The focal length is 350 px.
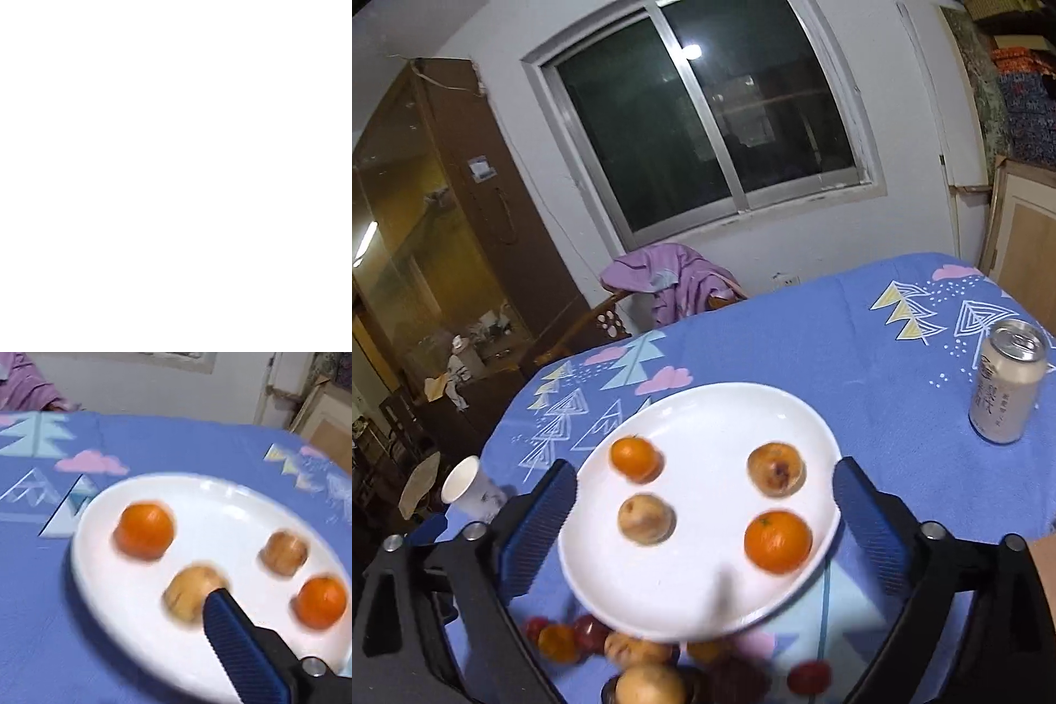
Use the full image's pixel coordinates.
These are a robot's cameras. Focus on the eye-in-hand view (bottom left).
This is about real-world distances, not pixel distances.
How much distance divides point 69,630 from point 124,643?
5.7 cm

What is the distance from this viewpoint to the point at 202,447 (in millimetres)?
534

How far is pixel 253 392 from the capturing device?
150.8cm

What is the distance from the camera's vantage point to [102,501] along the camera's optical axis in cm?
29.8

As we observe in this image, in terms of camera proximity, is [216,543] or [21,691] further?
[216,543]

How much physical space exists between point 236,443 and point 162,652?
17.37 inches

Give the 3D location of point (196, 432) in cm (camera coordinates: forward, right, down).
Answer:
(56.9, 3.9, -15.3)

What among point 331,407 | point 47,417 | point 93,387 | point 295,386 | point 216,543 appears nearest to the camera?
point 216,543

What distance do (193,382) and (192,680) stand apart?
137.6cm

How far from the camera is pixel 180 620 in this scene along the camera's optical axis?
0.25 m

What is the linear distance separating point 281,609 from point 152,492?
167mm

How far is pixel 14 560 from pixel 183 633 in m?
0.14

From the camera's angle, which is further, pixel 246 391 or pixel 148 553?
pixel 246 391

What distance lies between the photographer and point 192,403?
1439 mm

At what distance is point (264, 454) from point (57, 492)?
1.227 feet

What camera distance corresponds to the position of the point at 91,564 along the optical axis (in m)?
0.25

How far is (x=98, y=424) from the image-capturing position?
0.49m

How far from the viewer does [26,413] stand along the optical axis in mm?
471

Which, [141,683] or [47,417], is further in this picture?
[47,417]

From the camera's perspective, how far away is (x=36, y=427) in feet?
1.44

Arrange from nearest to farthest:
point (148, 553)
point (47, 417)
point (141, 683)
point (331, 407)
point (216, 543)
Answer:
point (141, 683) < point (148, 553) < point (216, 543) < point (47, 417) < point (331, 407)

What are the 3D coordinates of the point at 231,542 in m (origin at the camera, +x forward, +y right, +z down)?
(0.354, 0.057, 0.015)

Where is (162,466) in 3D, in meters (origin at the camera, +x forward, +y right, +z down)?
(0.451, -0.017, -0.078)
